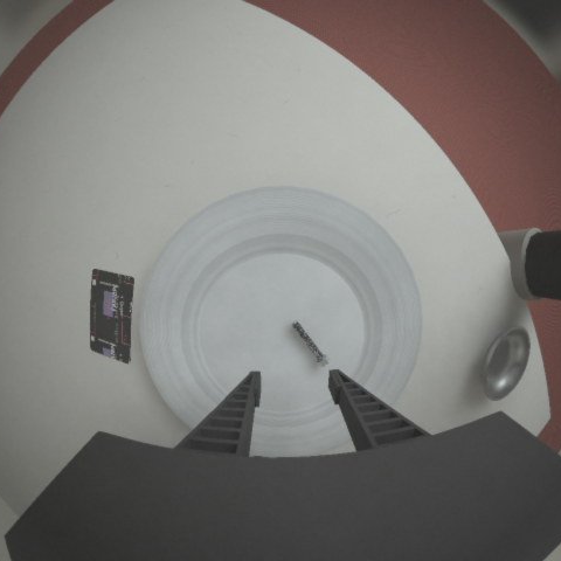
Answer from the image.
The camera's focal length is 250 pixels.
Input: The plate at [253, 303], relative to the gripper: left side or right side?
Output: Hmm, left.
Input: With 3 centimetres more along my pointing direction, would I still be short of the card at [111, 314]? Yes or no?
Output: Yes.
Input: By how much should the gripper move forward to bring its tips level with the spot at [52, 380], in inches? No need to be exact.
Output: 2 inches ahead.
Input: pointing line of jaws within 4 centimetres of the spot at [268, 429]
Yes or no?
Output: No.
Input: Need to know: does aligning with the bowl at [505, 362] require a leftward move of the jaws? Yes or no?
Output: No.
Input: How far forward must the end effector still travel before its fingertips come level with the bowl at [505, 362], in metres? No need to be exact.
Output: 0.05 metres in the pointing direction.
